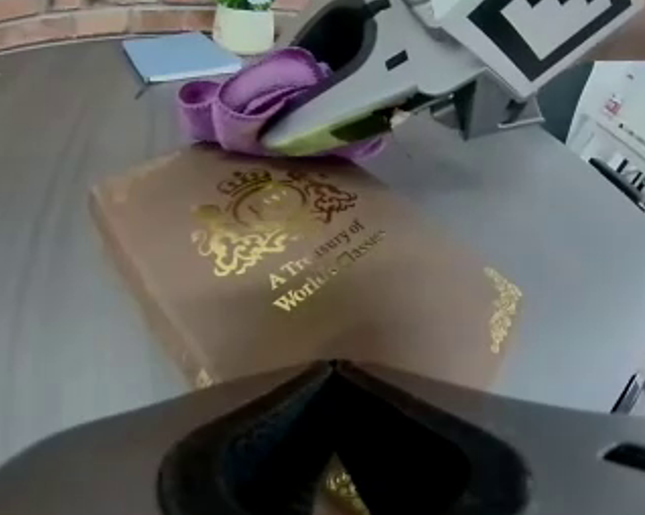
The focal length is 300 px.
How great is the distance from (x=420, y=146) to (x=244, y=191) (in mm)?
269

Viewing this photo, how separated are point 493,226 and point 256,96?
24.9 cm

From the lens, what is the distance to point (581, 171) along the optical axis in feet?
1.48

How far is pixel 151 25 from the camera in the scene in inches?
18.23

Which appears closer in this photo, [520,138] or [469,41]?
[469,41]

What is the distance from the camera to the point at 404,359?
0.409 ft

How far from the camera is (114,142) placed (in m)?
0.25

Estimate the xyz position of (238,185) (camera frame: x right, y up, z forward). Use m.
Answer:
(-0.050, 0.042, 0.173)

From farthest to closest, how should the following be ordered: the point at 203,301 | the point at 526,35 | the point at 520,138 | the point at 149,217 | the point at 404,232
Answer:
the point at 520,138
the point at 404,232
the point at 149,217
the point at 203,301
the point at 526,35

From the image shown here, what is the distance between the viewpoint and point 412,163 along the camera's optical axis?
32.2 cm

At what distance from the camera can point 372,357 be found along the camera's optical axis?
122 mm

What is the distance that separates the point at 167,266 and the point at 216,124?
0.08m

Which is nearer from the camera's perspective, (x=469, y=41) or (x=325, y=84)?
(x=469, y=41)

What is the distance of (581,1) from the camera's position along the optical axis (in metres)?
0.06

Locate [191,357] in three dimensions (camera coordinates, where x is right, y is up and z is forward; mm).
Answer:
(-50, -40, 114)

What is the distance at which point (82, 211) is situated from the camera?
0.19m

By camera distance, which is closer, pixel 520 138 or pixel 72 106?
pixel 72 106

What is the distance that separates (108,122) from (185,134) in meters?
0.09

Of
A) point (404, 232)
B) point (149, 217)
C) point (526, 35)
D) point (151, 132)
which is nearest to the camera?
point (526, 35)

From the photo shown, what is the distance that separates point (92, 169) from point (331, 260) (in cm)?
22.5

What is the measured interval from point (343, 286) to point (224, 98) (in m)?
0.11

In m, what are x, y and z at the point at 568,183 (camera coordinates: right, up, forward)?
(0.389, 0.106, 0.395)

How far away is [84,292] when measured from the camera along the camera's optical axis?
0.513 ft
